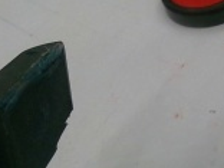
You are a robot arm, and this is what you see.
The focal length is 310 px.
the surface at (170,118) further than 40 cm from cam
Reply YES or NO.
NO.
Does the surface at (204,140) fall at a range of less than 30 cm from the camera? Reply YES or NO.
YES.
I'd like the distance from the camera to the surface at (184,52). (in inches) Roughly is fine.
8 in.
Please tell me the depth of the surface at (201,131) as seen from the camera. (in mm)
164 mm.
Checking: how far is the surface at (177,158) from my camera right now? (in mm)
161 mm.
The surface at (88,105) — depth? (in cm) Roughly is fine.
21 cm.
